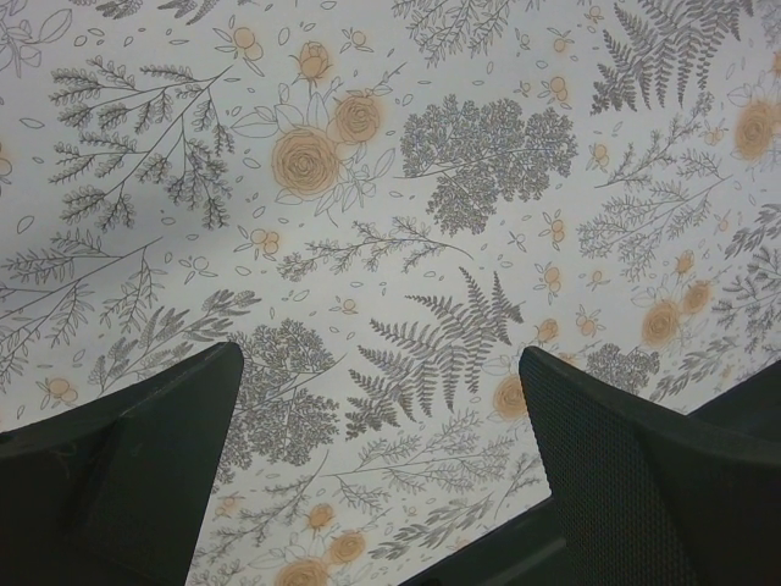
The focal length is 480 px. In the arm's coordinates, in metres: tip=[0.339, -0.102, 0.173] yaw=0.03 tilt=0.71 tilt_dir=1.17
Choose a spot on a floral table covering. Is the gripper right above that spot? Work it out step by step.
Floral table covering: pixel (391, 244)
Going straight down, the gripper lands at: (293, 266)
Gap right in the picture ≈ 0.063 m
Gap up in the picture ≈ 0.011 m
Picture right, in the arm's axes = (cos(yaw), sin(yaw)) = (cos(0.03), sin(0.03)) = (1.000, 0.030)
Picture up, in the arm's axes = (-sin(yaw), cos(yaw)) = (-0.030, 1.000)
Move = gap right × picture right + gap up × picture up = 0.063 × (1.000, 0.030) + 0.011 × (-0.030, 1.000) = (0.063, 0.013) m
Target = tip + move = (0.339, -0.102) + (0.063, 0.013) = (0.402, -0.089) m
Length of the move = √(0.063² + 0.013²) = 0.064 m
Lined up (within 0.02 m)? 0.064 ≥ 0.02, so no
